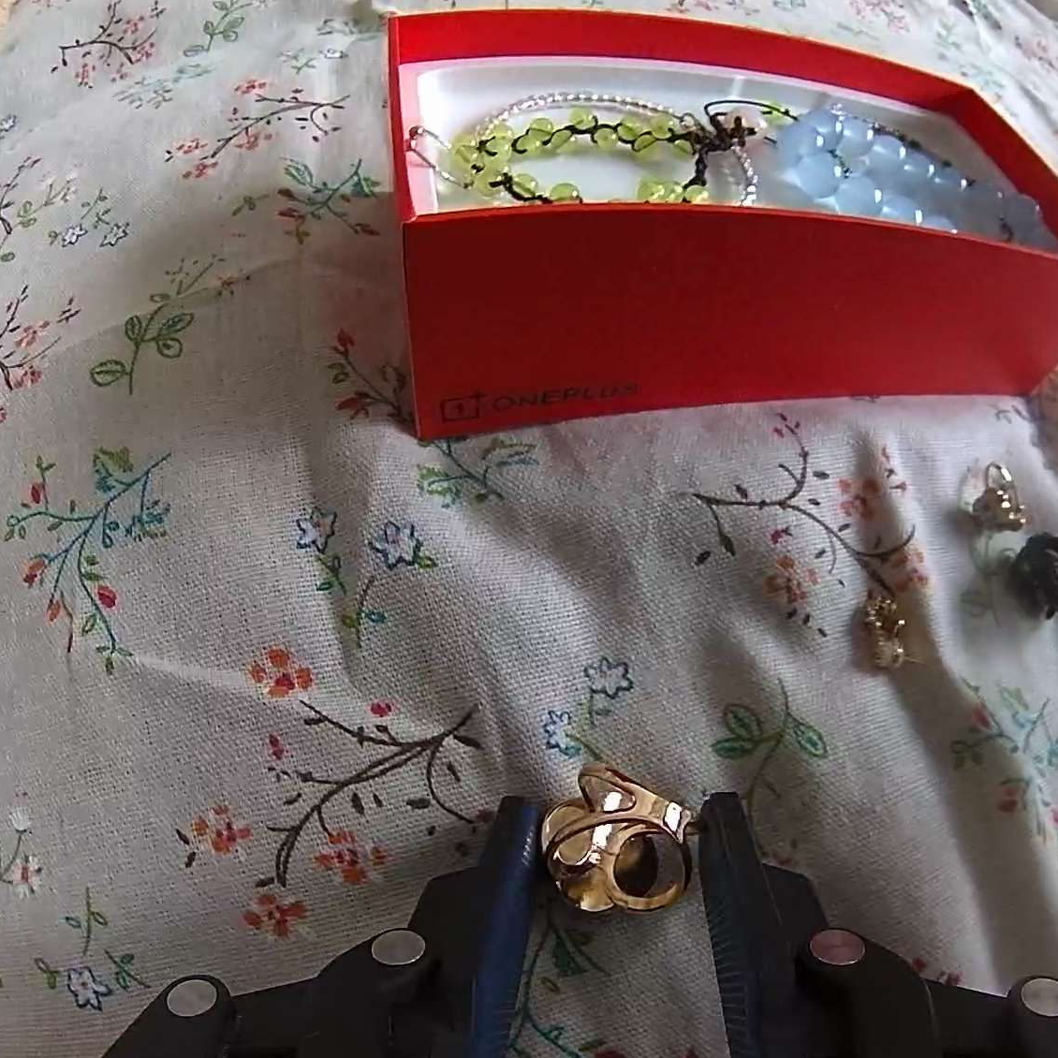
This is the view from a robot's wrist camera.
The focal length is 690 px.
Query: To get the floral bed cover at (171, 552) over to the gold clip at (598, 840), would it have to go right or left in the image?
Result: Right.
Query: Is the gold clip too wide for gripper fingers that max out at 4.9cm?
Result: No.
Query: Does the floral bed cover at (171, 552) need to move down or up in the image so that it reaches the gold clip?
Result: Down.
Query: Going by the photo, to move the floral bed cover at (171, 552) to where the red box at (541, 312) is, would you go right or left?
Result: Right.
